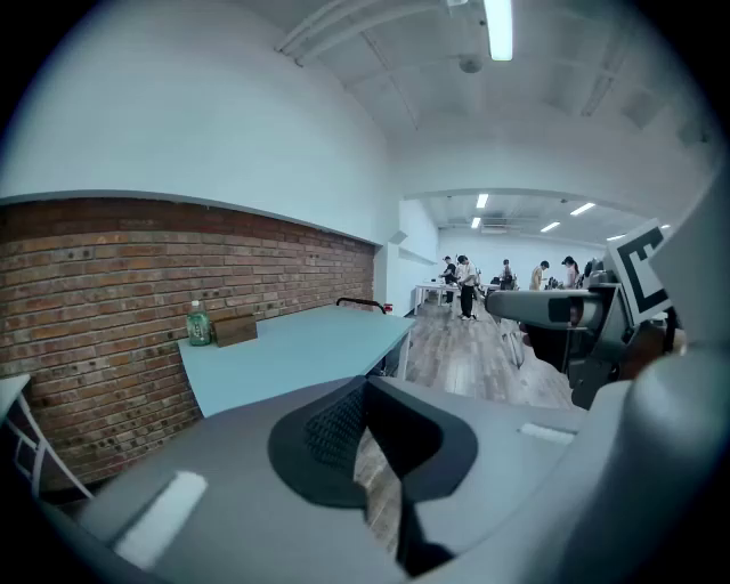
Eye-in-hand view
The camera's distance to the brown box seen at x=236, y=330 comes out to 2 feet.
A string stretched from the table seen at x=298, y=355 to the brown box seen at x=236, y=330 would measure 1 foot.
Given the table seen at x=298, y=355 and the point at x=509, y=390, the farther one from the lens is the point at x=509, y=390.
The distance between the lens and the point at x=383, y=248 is 7 feet.
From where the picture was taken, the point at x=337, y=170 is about 4 feet away.
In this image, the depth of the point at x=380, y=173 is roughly 6 feet.
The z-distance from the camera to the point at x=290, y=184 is 3 feet.
